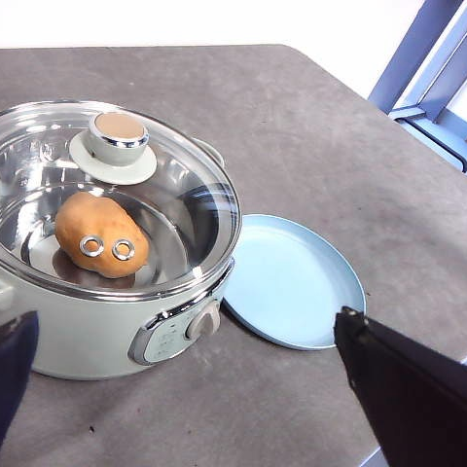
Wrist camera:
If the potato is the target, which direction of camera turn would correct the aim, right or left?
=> Left
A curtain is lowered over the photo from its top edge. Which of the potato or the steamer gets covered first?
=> The potato
